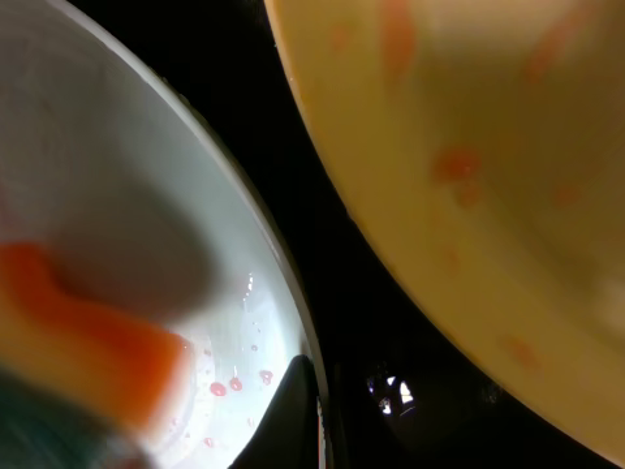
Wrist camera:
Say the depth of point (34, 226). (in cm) 11.3
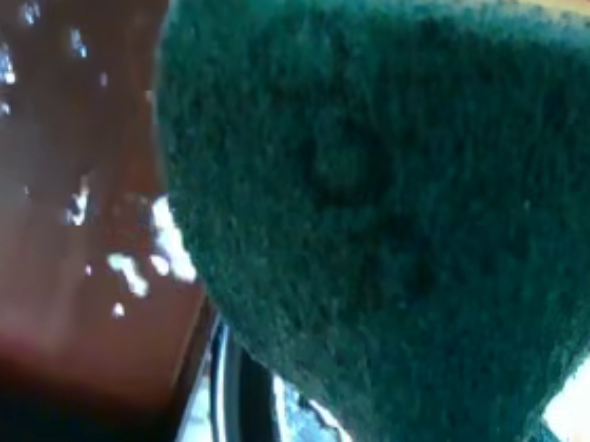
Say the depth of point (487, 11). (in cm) 5.5
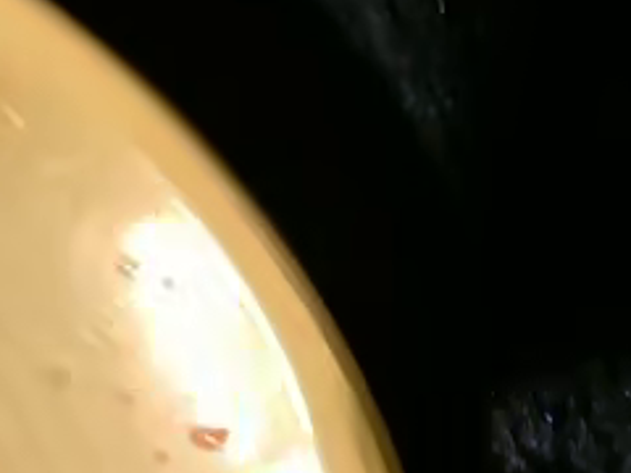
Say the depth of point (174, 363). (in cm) 11.4
